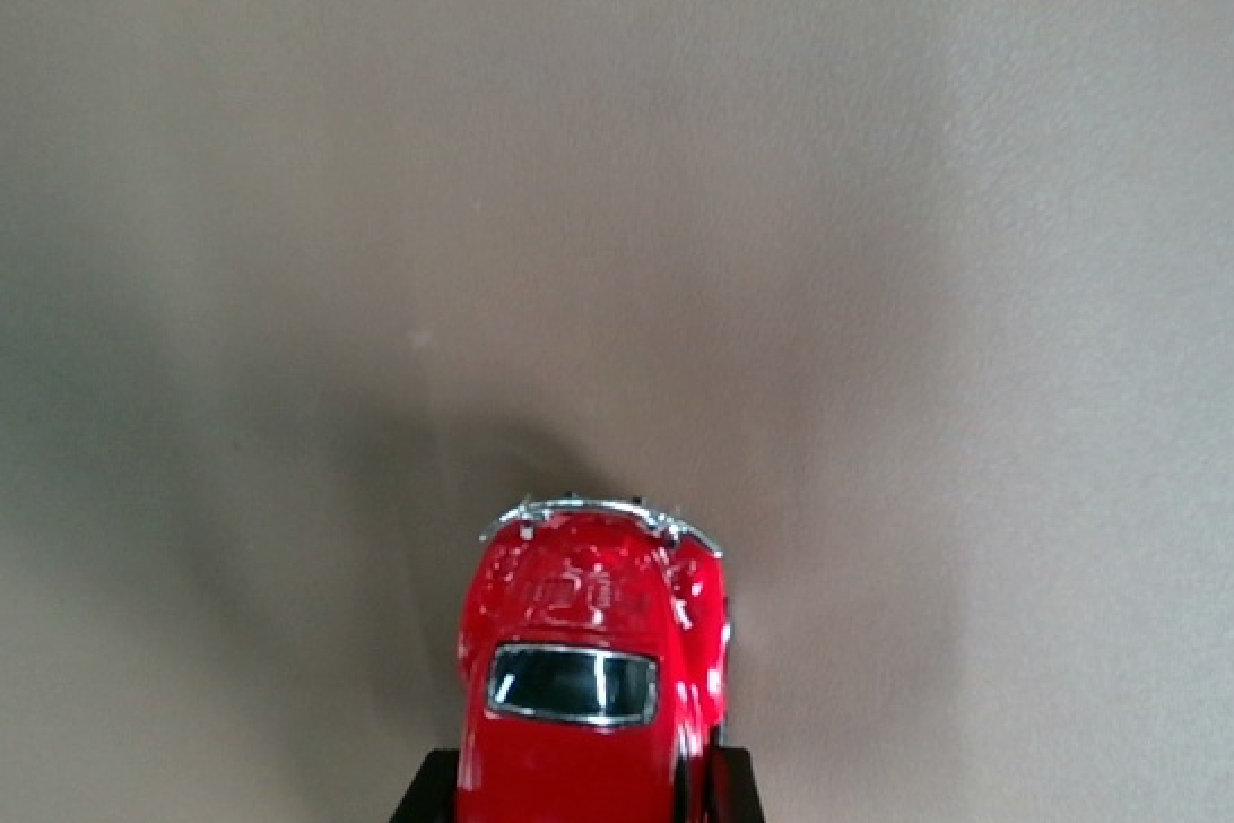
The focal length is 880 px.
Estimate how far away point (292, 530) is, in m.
0.160
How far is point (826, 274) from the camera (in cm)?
13.2
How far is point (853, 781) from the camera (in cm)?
15.3
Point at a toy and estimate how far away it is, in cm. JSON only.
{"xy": [575, 704], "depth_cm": 12.8}
